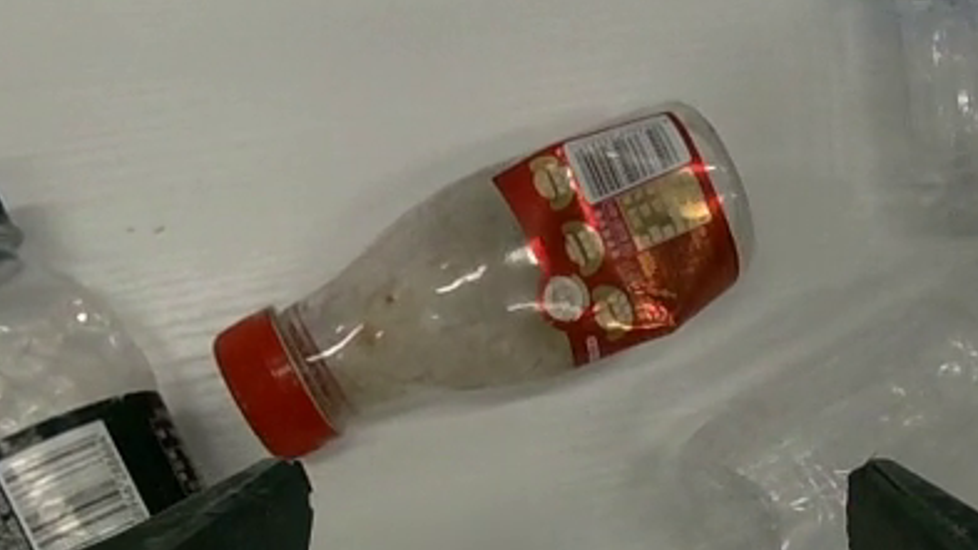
> If a card slides sideways across the lens and the dark-labelled bottle at column 26, row 429 is still visible after the red-labelled bottle at column 511, row 270 is hidden, which side did the card come from, left or right?
right
> In a left-right flipped copy of this picture, which side would the dark-labelled bottle at column 26, row 429 be on relative to the red-labelled bottle at column 511, row 270, right or left?
right
